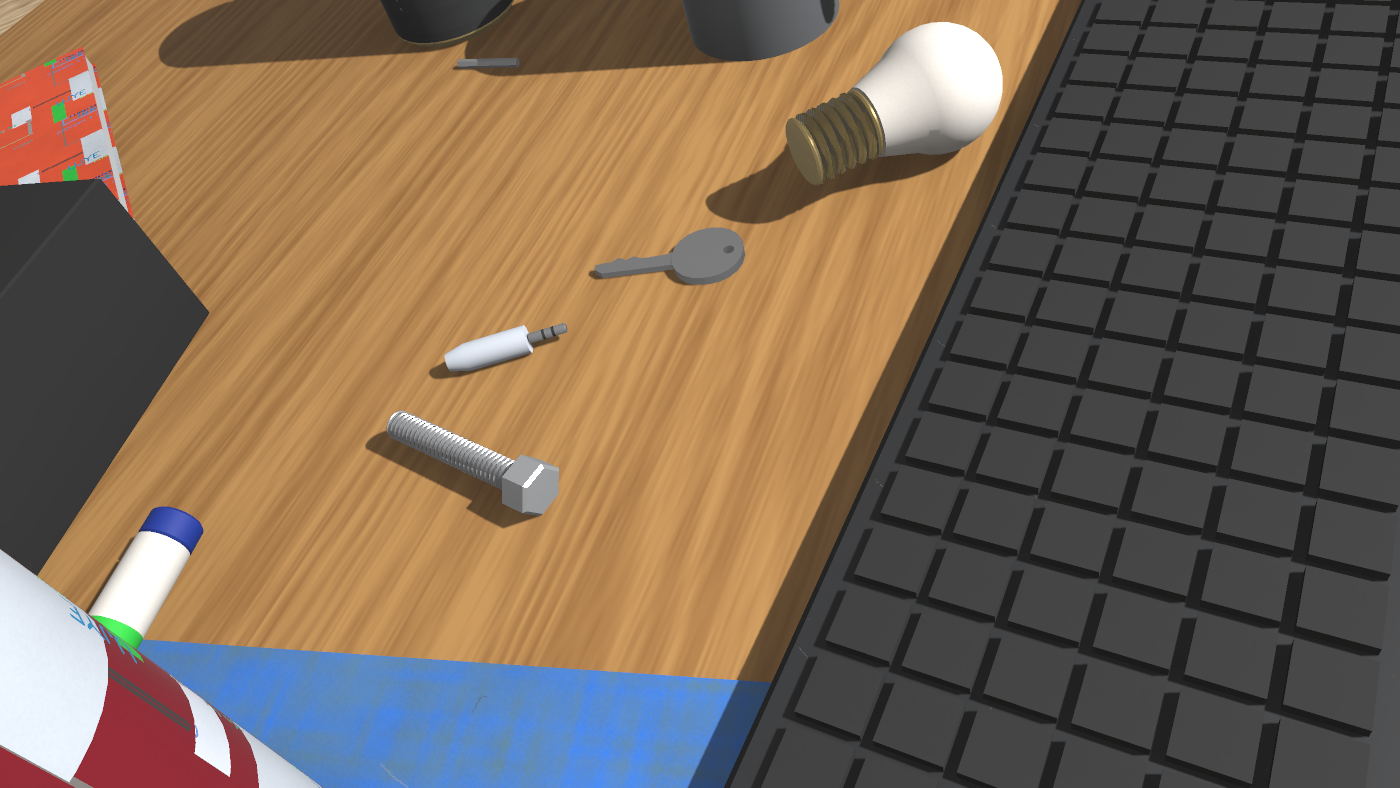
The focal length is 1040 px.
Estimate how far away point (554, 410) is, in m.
0.342
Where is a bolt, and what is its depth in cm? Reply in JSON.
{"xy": [469, 457], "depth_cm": 32.1}
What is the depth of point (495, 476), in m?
0.315
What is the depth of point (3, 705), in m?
0.162
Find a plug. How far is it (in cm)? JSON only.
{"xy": [498, 347], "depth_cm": 35.6}
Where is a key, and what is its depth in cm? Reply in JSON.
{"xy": [688, 258], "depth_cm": 37.1}
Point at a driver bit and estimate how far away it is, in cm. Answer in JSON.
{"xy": [488, 63], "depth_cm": 49.5}
